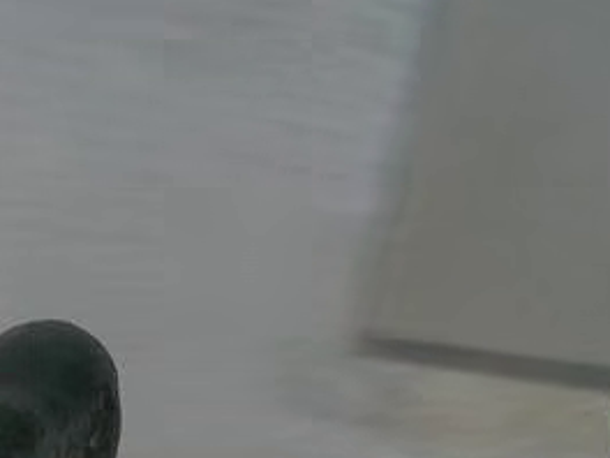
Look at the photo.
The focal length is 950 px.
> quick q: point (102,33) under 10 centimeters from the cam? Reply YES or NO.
NO.
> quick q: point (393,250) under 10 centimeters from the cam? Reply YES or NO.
NO.
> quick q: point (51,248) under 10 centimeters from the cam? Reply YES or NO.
NO.
